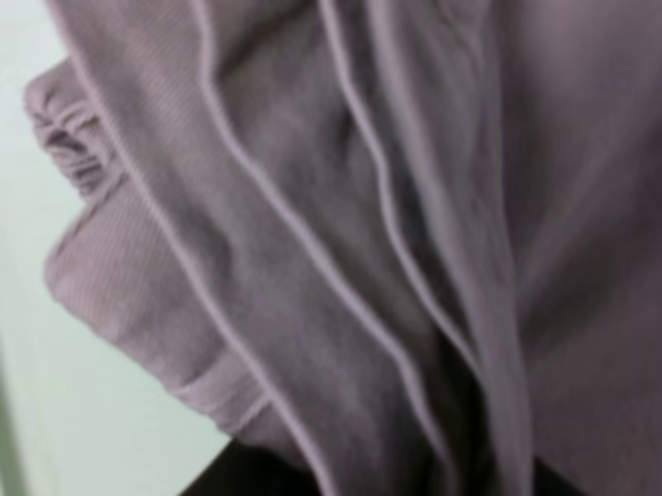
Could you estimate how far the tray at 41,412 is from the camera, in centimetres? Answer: around 25.9 centimetres
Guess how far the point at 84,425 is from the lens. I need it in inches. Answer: around 10.2 inches
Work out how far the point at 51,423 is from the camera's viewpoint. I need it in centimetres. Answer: around 26.0 centimetres
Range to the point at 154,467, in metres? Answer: around 0.263 metres
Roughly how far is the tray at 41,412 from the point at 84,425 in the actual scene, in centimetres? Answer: around 1.8 centimetres
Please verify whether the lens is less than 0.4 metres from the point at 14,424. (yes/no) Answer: yes
